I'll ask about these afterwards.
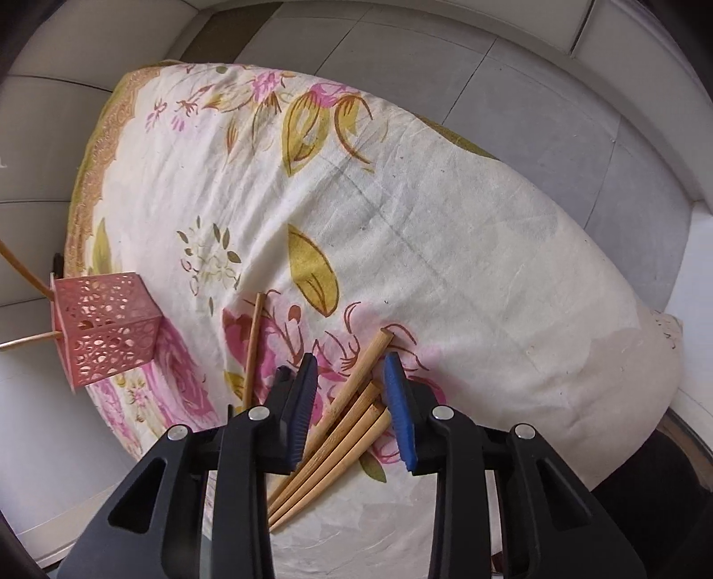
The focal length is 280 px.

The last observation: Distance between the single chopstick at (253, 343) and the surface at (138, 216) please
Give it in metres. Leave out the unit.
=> 0.193
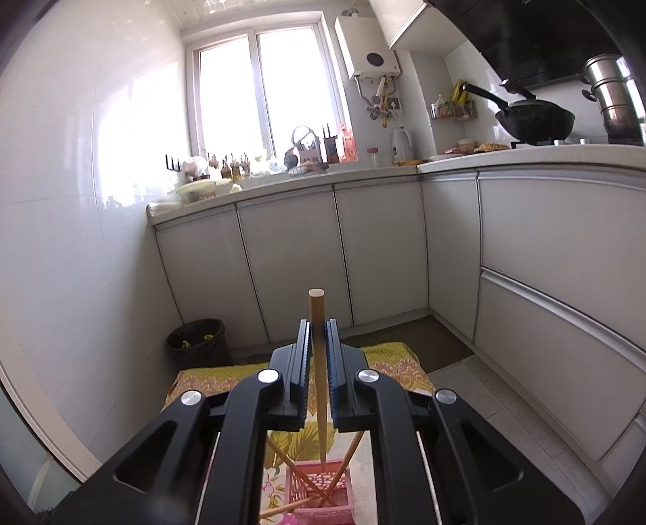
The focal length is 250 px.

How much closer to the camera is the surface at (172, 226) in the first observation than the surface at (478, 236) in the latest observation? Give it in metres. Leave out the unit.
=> 0.524
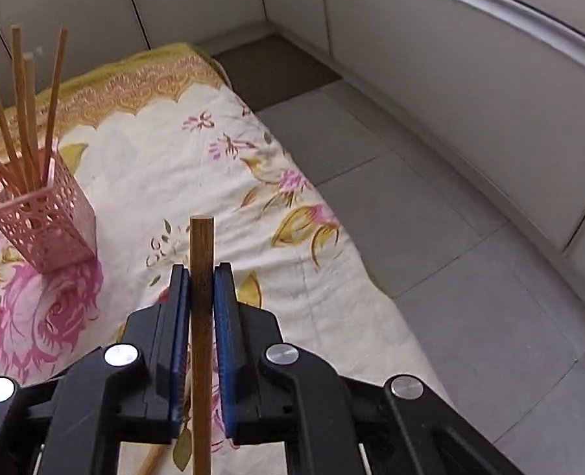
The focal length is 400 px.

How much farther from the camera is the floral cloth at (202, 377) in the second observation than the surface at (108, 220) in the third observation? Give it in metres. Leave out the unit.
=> 0.169
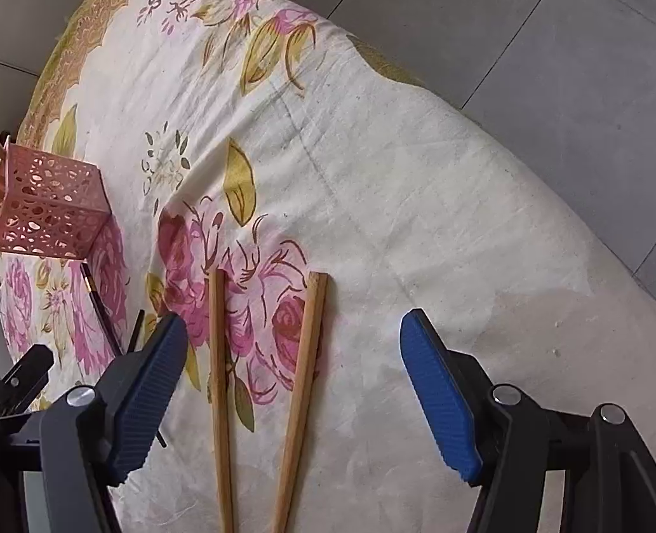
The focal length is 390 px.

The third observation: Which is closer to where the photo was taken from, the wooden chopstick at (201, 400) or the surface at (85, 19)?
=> wooden chopstick at (201, 400)
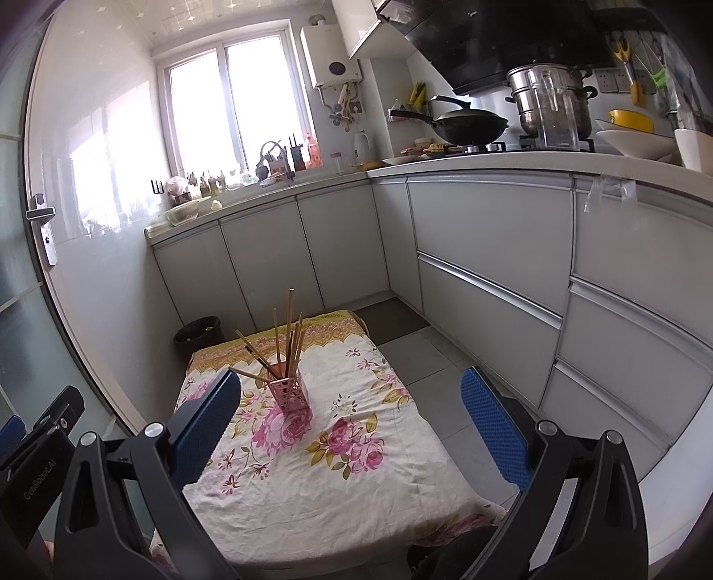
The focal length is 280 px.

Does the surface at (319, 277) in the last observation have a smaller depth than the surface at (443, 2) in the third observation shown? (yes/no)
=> no
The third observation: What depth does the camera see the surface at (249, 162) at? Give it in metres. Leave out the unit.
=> 0.421
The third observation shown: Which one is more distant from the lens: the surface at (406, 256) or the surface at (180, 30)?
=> surface at (180, 30)
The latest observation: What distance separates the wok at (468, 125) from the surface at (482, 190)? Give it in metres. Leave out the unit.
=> 0.387
